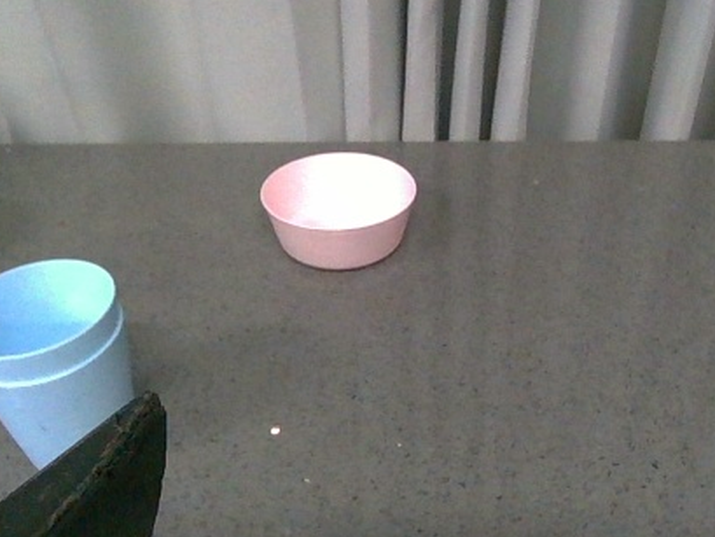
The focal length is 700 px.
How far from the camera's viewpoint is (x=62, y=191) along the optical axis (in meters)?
0.650

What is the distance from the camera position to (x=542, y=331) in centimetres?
46.2

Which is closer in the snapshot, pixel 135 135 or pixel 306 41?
pixel 306 41

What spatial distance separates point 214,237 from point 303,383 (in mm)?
195

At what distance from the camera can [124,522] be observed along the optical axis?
0.087 metres

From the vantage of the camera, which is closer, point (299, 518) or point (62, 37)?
point (299, 518)

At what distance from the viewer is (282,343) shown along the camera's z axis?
0.463 m

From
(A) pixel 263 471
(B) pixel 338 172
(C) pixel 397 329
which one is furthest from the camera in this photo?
(B) pixel 338 172

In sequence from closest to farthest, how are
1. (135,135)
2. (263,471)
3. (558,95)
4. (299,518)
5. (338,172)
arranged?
1. (299,518)
2. (263,471)
3. (338,172)
4. (558,95)
5. (135,135)

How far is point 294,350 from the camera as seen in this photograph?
1.496 ft

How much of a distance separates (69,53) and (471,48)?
0.391m

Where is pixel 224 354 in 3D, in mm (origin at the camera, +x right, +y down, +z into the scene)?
(-85, 55, 457)

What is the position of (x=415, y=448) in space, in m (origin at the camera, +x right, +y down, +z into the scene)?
(0.032, 0.099, 0.385)

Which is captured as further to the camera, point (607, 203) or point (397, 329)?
point (607, 203)

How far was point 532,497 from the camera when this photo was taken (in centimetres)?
35.5

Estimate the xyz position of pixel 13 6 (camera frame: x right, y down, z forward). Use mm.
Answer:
(-325, -248, 664)

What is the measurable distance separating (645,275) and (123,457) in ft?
1.613

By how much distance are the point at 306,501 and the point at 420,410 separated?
0.286ft

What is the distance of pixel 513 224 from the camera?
22.74 inches

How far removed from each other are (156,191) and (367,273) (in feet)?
0.777

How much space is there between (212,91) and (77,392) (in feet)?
1.449

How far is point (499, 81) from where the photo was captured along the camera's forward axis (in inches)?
26.72

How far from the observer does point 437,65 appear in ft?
2.197
